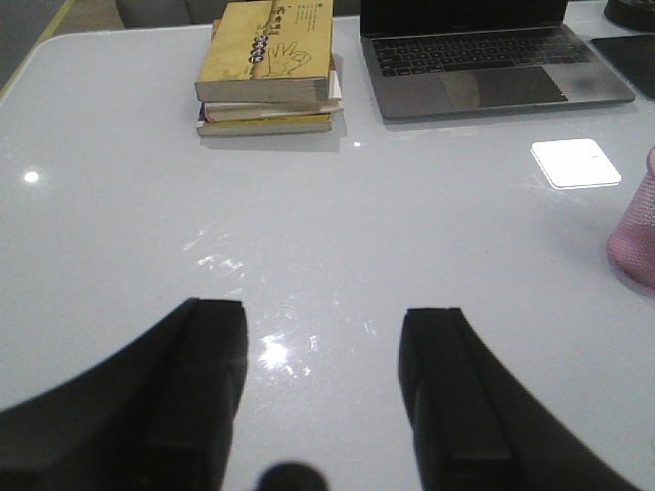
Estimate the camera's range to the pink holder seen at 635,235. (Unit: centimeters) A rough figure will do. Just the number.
41
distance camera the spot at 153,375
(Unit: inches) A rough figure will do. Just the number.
3
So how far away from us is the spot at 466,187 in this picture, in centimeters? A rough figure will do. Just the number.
51
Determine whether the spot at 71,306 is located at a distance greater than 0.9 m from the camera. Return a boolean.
false
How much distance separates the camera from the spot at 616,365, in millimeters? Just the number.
367
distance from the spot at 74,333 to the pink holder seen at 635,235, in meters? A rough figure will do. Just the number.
0.46
